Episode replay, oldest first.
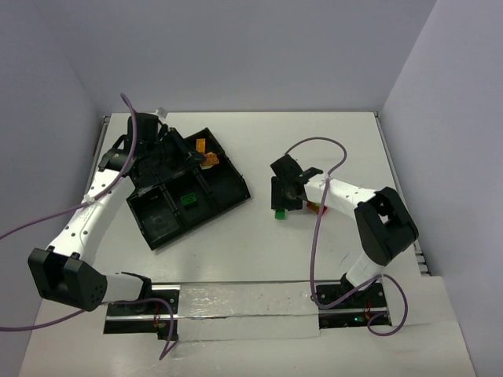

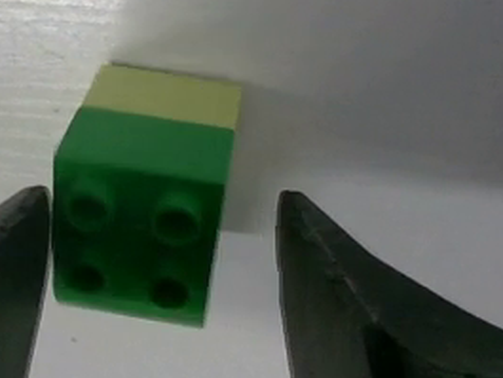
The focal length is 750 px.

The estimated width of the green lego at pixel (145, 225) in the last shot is 3.1 cm.
